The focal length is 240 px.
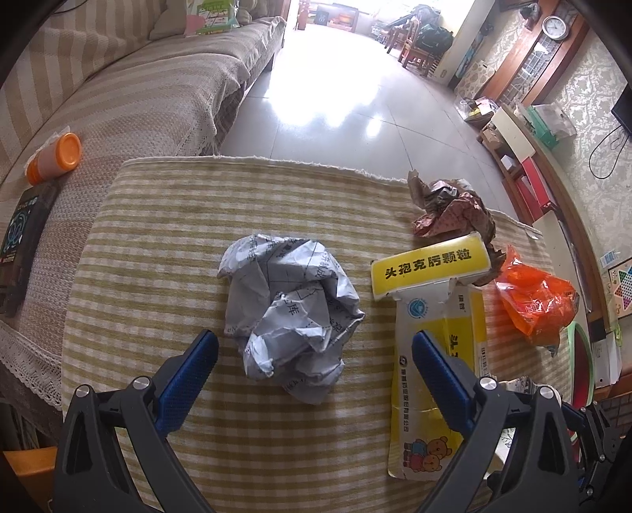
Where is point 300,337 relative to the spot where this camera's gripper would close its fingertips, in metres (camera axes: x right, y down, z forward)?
(-0.005, -0.009, -0.046)

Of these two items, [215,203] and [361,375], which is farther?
[215,203]

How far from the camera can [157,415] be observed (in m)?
0.056

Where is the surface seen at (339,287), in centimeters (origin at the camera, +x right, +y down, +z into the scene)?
(1.0, 0.9, 10.3)

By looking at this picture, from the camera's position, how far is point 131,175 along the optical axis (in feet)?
0.479

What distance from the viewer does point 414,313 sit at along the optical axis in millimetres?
123

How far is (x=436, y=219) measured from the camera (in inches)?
6.17

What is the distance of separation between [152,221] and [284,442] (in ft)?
0.523

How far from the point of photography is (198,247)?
138 mm

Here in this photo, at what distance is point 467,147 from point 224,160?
1.650 meters

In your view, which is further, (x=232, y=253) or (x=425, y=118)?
(x=425, y=118)

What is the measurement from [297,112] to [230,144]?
0.383 m

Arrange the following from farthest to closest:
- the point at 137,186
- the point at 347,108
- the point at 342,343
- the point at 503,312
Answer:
the point at 347,108 > the point at 503,312 > the point at 137,186 > the point at 342,343

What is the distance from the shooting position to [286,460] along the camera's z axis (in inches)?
3.90

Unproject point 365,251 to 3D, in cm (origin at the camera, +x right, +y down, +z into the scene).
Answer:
(3.3, -1.0, 16.3)

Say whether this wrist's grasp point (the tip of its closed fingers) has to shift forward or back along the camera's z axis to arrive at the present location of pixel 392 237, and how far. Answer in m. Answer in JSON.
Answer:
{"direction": "forward", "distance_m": 0.043}

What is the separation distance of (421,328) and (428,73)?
9.706ft

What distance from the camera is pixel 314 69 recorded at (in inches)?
49.28

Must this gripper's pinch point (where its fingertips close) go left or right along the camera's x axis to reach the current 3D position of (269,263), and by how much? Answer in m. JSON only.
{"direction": "left", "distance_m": 0.018}

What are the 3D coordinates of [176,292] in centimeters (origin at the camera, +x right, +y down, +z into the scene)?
(-8.1, 1.5, 12.4)

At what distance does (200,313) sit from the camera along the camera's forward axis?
4.83 inches

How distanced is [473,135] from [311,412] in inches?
80.58

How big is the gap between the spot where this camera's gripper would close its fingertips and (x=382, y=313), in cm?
4.4

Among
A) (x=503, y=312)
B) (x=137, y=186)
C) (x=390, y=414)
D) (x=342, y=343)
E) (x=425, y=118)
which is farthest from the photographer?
(x=425, y=118)

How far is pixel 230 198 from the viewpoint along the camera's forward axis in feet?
0.514
